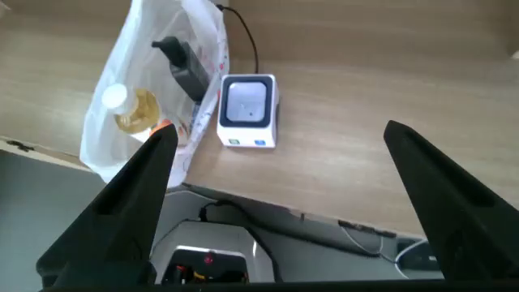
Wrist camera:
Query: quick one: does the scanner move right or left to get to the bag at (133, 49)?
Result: left
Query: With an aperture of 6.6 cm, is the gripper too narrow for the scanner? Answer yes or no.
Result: yes
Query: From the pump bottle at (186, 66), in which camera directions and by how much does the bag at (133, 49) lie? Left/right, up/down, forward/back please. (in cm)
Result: left 8.2 cm / up 2.4 cm / back 1.3 cm
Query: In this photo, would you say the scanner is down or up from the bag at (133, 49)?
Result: down
